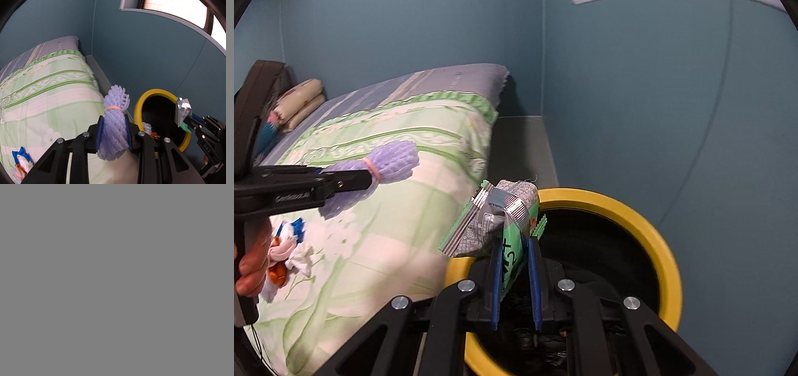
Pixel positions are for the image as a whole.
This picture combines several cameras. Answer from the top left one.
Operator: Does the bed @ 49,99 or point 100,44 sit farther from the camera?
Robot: Point 100,44.
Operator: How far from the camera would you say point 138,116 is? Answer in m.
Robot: Approximately 0.243 m.
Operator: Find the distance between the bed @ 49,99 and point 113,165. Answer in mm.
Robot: Approximately 297 mm.
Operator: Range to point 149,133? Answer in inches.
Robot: Approximately 15.7 in.
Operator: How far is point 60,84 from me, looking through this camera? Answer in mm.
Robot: Approximately 297 mm.
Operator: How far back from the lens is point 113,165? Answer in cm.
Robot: Approximately 17.1 cm.
